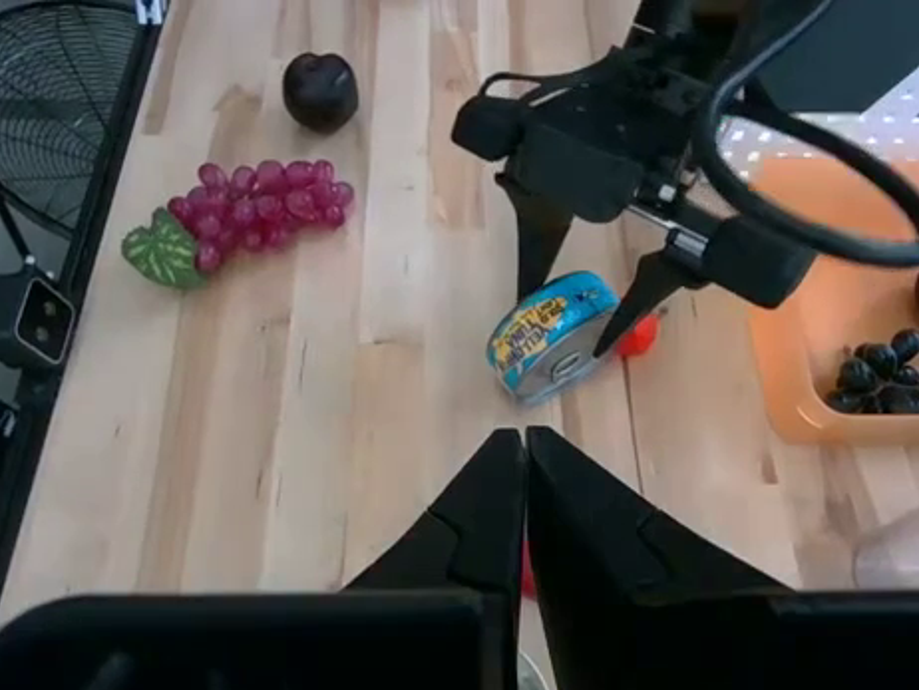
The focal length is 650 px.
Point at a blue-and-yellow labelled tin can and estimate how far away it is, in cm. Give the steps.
Position in the image: (542, 345)
Edge pixels: (505, 386), (605, 286)
Size in the image = sqrt((605 - 505)^2 + (386 - 286)^2) = 141 px
True size ≈ 7.9 cm
Depth = focal length * true size / size in the image = 650 * 7.9 / 141 = 36.4 cm
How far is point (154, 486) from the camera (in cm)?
38.2
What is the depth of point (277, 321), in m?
0.43
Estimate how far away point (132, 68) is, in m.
0.53
